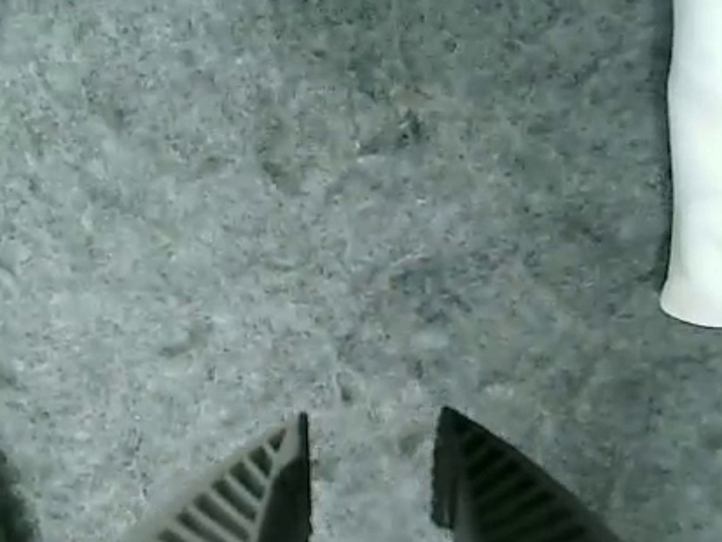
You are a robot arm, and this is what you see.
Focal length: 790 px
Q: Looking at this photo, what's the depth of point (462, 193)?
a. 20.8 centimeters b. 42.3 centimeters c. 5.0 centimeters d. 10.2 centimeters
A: a
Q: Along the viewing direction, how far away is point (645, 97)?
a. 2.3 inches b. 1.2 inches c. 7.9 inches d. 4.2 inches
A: c
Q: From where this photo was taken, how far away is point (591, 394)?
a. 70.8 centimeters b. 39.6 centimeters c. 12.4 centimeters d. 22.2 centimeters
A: d
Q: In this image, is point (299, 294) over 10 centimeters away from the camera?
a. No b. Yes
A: b
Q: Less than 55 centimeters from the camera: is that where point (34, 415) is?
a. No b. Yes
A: b
